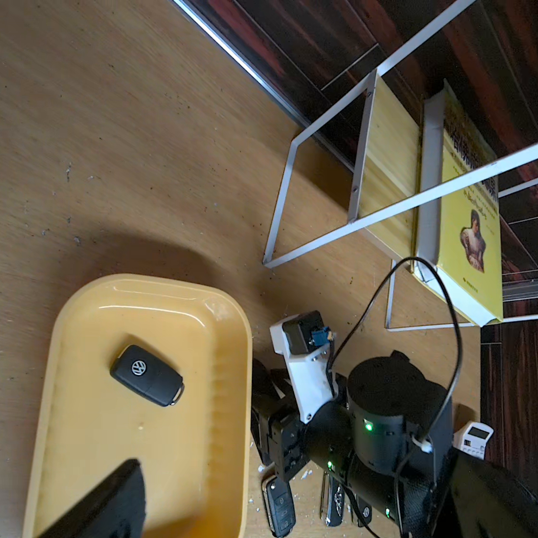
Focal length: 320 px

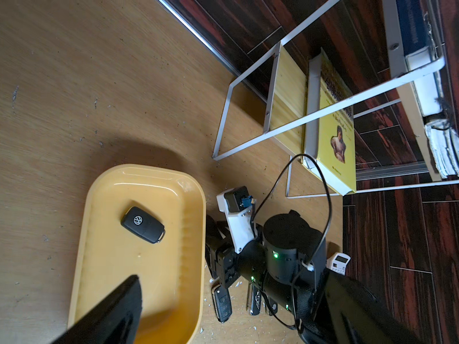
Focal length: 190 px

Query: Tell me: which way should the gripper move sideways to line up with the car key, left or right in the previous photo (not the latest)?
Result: left
